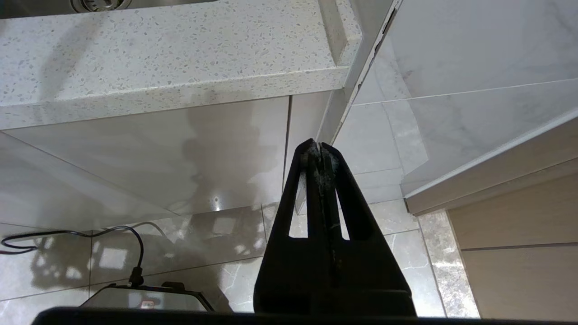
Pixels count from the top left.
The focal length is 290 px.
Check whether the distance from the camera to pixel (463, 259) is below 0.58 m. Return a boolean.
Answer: False
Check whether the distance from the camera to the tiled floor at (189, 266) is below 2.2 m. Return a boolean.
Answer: True
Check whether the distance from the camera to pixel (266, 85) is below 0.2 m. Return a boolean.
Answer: False
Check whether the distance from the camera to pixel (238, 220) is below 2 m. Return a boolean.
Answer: True
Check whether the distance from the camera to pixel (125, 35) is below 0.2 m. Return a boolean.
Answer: False
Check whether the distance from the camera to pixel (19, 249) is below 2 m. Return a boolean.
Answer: True
